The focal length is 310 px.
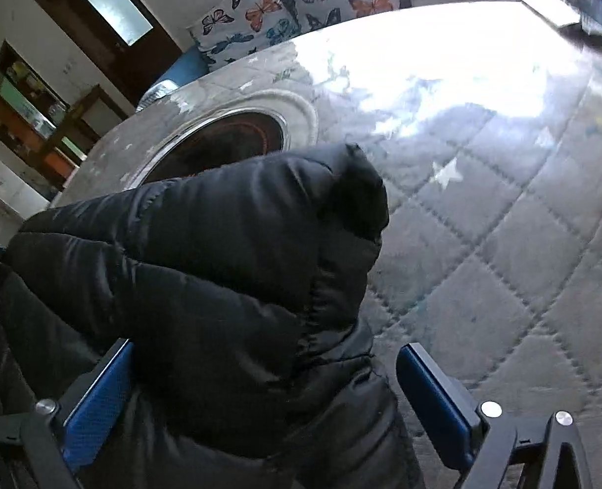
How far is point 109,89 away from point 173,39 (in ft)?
3.75

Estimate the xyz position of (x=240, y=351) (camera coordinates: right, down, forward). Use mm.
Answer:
(-19, 35, 95)

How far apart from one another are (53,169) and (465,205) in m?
4.57

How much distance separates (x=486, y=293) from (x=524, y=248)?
0.04 m

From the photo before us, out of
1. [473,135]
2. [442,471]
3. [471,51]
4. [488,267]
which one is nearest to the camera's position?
[442,471]

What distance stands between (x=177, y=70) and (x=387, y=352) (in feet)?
6.25

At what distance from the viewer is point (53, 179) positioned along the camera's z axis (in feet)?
10.24

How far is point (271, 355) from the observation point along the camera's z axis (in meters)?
0.10

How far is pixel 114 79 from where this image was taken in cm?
237.4

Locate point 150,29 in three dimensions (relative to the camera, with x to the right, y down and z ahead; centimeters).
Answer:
(-126.7, -194.5, 196.1)

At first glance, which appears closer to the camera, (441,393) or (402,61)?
(441,393)

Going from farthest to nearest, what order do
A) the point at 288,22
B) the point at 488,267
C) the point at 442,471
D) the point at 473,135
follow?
1. the point at 288,22
2. the point at 473,135
3. the point at 488,267
4. the point at 442,471

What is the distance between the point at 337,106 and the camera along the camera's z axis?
0.28 metres

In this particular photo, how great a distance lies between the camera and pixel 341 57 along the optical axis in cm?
34.6

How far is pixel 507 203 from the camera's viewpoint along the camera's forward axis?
154mm

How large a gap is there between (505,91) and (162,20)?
2514mm

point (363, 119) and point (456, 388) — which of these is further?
point (363, 119)

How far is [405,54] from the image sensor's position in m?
0.29

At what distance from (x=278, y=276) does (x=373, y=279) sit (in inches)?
3.51

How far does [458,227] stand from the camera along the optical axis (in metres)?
0.16

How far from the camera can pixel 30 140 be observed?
8.878ft

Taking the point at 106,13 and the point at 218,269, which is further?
the point at 106,13

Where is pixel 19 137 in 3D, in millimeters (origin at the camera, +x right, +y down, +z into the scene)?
(-3794, -1544, 2617)
